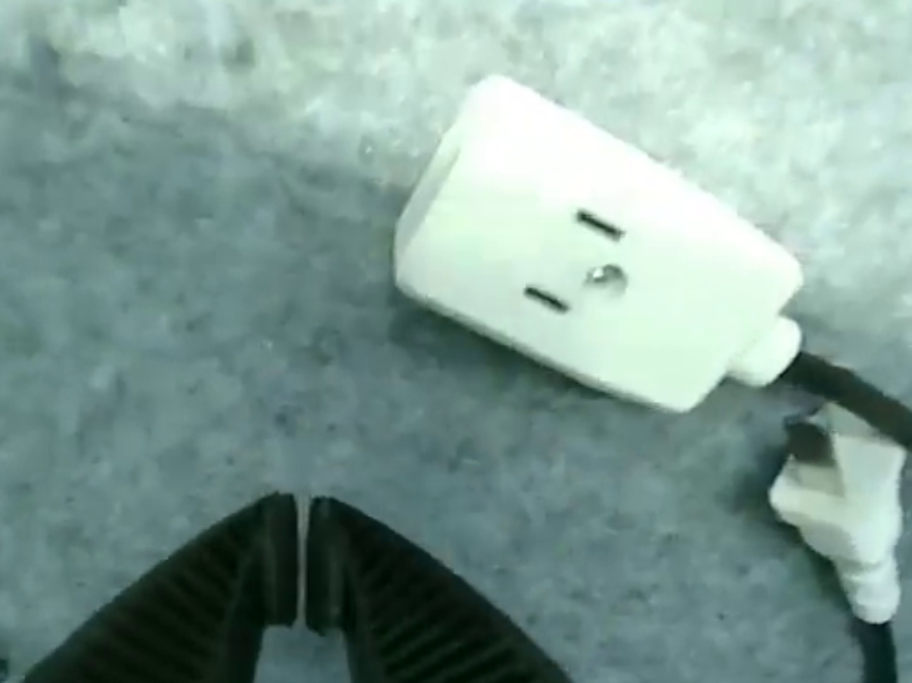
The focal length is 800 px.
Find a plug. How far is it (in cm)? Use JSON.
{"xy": [544, 235], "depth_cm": 11.6}
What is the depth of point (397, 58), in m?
0.12
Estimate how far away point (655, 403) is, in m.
0.13
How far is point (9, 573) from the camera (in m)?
0.16
